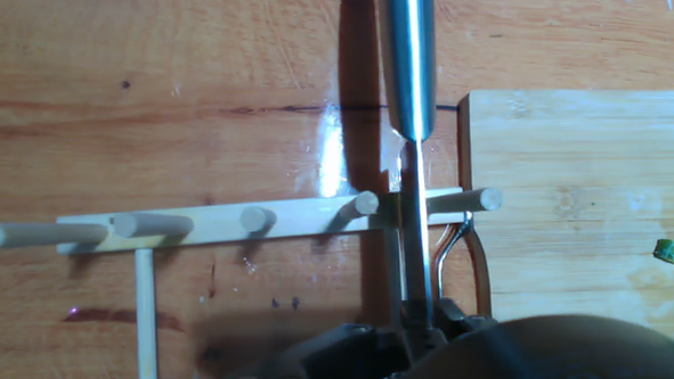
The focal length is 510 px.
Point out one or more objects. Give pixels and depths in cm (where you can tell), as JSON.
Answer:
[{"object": "handle", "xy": [407, 55], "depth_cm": 19.0}, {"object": "wooden rack", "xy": [242, 219]}, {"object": "thin blade", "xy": [416, 237]}]

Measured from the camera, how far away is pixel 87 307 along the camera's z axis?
276 mm

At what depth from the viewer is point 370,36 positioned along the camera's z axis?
0.989ft

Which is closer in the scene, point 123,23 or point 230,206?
point 230,206

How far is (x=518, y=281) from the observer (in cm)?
27.7

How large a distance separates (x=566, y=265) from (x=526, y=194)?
44mm

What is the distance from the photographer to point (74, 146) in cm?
28.4

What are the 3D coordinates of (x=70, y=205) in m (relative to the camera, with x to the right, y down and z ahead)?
(-0.144, 0.009, 0.281)

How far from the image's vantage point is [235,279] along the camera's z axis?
0.928ft

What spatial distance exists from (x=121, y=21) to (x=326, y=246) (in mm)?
171

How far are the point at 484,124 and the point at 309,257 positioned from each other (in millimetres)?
122

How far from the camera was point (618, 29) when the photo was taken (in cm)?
31.3

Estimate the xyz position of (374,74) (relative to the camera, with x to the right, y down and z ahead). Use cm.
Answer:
(2.2, -6.7, 30.0)

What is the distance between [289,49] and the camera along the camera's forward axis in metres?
0.297

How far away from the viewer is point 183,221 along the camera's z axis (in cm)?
24.4

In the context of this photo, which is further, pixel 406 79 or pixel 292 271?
pixel 292 271

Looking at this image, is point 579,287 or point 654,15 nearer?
point 579,287

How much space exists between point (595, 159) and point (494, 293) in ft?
0.309
